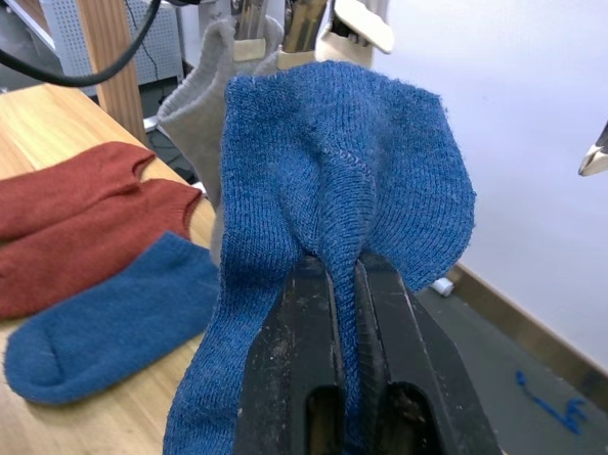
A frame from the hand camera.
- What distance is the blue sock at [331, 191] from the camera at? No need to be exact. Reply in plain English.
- From where the picture was taken, the blue sock at [331, 191] is about 0.10 m away.
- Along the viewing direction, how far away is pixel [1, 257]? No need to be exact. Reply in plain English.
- From the viewpoint of this photo, pixel [1, 257] is 0.30 m away.
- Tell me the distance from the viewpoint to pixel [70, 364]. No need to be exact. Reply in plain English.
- Seen from the camera, pixel [70, 364] lies at a depth of 0.26 m.
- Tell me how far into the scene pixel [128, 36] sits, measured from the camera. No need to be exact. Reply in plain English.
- Pixel [128, 36] has a depth from the camera of 0.44 m.
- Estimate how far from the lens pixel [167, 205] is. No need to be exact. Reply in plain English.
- The distance between the camera and pixel [167, 205] comes out to 0.38 m.
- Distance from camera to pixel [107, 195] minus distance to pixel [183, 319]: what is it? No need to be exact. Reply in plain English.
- The range offset of pixel [107, 195] beyond pixel [183, 319] is 0.07 m.
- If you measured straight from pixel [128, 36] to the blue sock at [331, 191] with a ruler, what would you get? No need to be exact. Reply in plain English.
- The straight-line distance between pixel [128, 36] and the blue sock at [331, 191] is 0.45 m.
